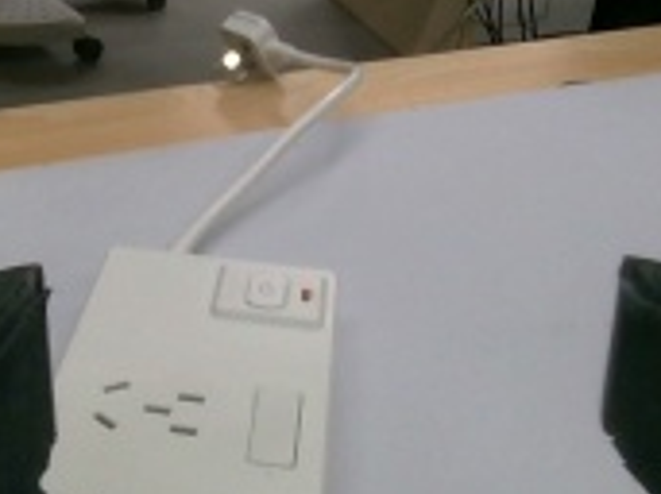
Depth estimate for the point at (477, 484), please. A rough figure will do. 27 centimetres.
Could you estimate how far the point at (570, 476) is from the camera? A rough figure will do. Around 28 centimetres.
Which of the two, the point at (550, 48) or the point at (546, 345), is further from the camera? The point at (550, 48) is further.
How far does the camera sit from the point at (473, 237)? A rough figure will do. Looks like 38 centimetres.
